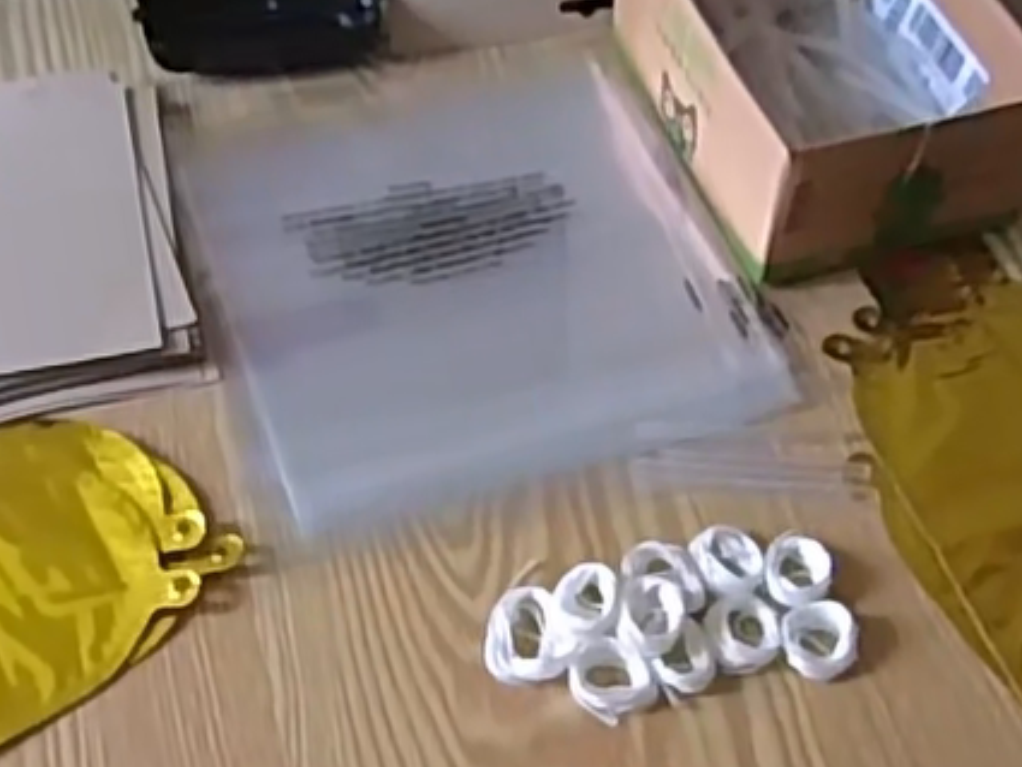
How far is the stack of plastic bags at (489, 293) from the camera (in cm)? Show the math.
Endpoints: (229, 369), (717, 237)
True size ≈ 21.5 cm
Apparent size = √((717 - 229)² + (369 - 237)²) = 506 px
Focal length ≈ 1390 px
Depth = focal length × true size / apparent size = 1390 × 21.5 / 506 = 59.1 cm
